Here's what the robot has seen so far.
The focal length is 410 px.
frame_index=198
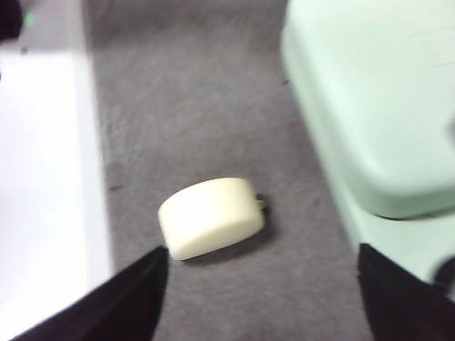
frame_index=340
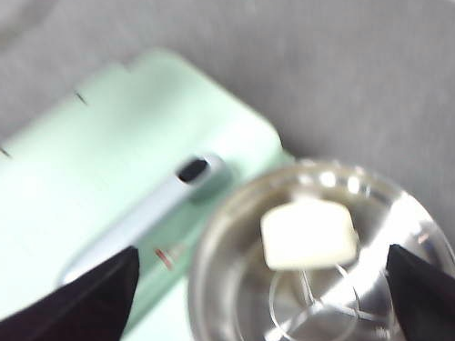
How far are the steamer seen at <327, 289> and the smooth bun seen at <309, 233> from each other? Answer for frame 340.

about 50 mm

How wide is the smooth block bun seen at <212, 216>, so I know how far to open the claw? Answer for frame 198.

about 44 mm

